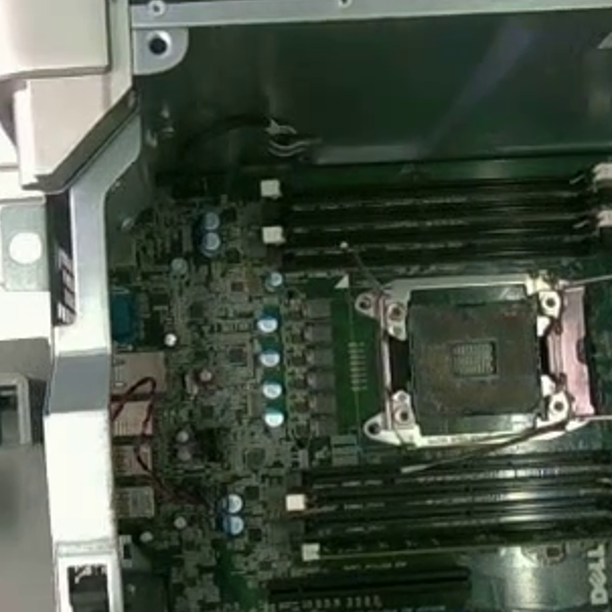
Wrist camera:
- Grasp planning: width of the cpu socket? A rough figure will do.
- Something like 9 cm.
